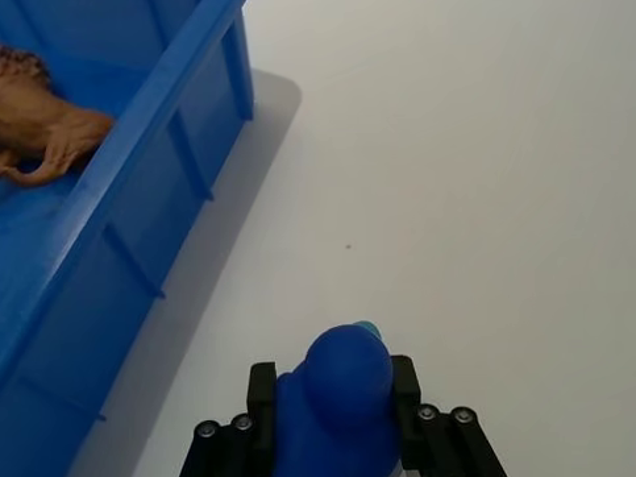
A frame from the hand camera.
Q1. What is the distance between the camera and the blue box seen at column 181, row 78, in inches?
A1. ~6.4 inches

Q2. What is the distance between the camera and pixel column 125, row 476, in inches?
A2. ~6.5 inches

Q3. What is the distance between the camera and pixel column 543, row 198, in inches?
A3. ~8.6 inches

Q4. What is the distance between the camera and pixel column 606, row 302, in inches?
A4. ~7.6 inches

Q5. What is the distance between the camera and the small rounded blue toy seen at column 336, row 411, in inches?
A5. ~6.0 inches

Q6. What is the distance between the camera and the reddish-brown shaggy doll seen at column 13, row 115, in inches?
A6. ~8.2 inches

